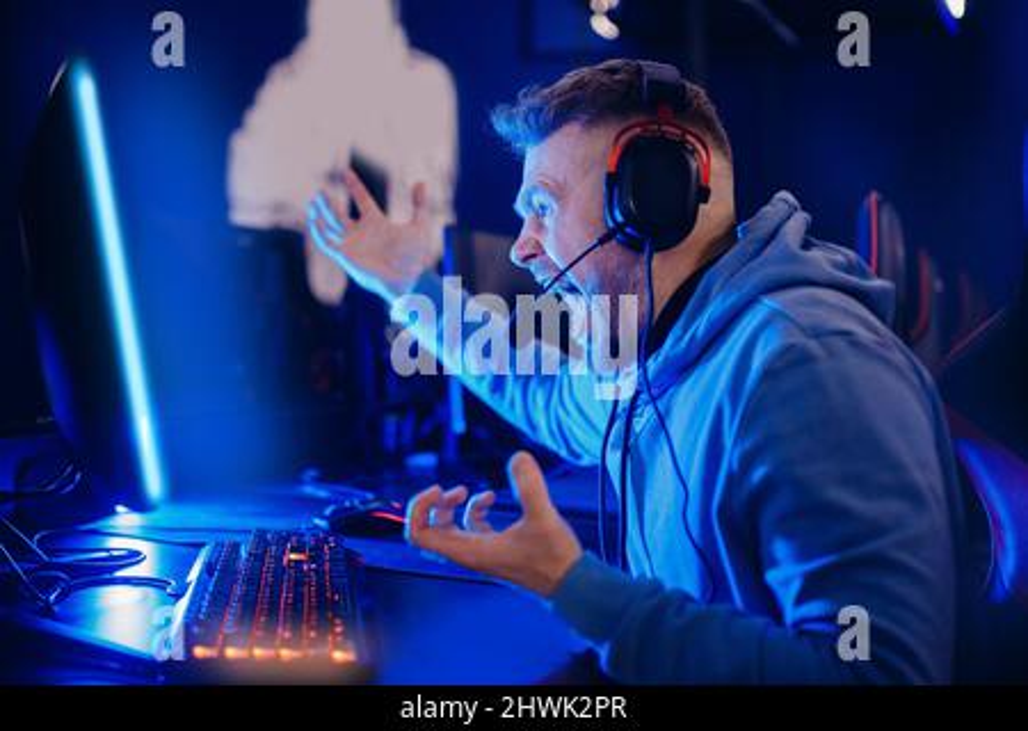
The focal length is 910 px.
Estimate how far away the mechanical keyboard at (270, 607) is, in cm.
73.1
